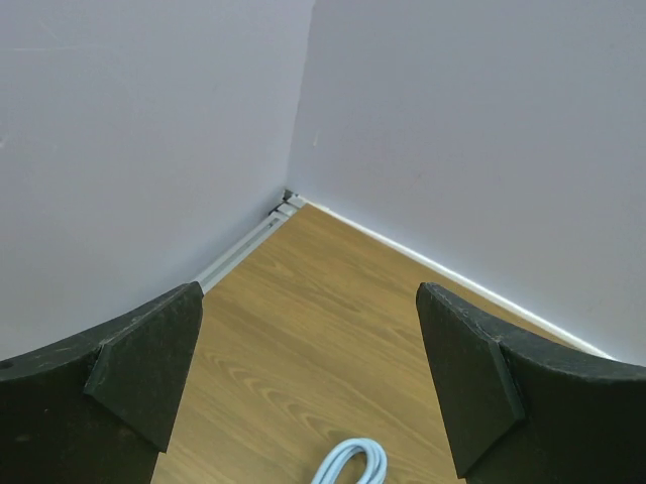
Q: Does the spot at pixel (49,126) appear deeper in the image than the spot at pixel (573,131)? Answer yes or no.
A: No.
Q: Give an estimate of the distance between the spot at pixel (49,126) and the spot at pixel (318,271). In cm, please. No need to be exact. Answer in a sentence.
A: It comes to 37cm.
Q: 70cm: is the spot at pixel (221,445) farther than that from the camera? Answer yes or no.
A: No.
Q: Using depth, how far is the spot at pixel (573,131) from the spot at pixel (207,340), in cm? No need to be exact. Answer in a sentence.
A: The distance is about 49cm.
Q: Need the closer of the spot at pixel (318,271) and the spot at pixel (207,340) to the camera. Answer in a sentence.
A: I'd say the spot at pixel (207,340).
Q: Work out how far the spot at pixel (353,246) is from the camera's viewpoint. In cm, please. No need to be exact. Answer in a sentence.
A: I'd say 63cm.
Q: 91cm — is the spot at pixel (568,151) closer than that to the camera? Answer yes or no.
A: Yes.
